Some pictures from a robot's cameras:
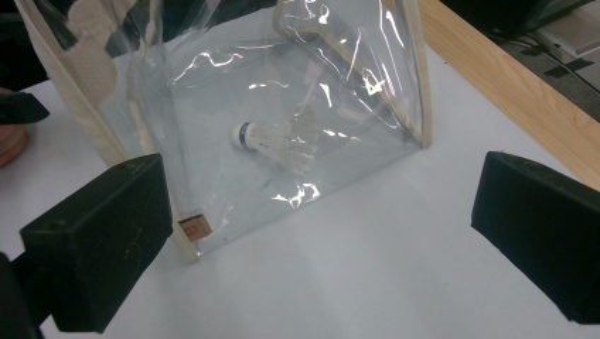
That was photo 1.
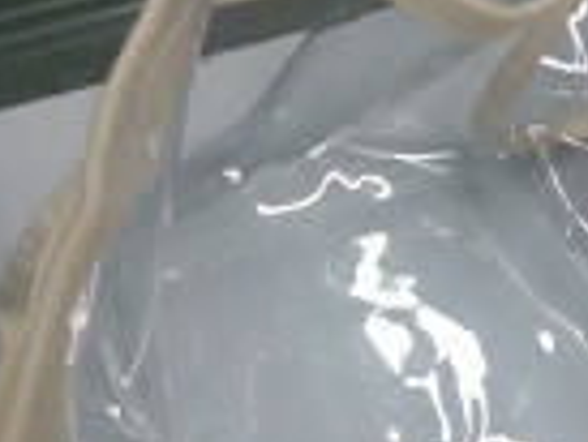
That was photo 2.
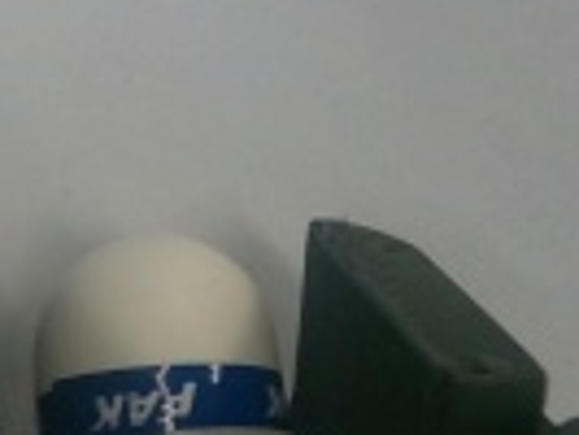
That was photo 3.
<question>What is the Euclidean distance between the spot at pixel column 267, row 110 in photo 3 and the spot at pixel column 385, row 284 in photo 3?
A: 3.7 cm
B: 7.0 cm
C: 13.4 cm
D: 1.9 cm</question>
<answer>A</answer>
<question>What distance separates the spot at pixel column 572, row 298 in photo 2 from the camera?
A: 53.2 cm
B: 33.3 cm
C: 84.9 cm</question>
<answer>B</answer>
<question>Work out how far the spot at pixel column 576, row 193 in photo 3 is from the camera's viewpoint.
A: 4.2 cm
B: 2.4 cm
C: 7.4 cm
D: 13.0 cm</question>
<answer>D</answer>
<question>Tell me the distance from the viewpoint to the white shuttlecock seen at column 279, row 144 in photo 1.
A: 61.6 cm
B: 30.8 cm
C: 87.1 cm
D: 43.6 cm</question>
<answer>B</answer>
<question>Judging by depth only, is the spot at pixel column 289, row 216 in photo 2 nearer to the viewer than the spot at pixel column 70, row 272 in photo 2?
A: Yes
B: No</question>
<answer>B</answer>
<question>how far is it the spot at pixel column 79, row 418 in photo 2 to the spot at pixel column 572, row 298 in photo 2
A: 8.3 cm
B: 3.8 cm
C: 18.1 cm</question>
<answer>C</answer>
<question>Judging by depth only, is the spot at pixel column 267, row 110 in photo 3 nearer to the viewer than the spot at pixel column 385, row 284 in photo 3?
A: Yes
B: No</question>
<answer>B</answer>
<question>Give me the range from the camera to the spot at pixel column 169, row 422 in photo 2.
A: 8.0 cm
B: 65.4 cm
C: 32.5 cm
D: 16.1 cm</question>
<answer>C</answer>
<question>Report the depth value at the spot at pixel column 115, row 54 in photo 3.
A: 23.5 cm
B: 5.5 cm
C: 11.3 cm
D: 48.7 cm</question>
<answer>C</answer>
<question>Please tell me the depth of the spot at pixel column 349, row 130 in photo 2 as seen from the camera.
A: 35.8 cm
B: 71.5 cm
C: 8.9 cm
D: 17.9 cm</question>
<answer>A</answer>
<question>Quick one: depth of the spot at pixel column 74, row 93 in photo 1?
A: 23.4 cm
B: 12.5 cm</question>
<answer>B</answer>
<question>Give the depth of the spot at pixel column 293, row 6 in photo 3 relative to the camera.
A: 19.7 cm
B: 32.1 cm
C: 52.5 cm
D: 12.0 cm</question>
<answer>D</answer>
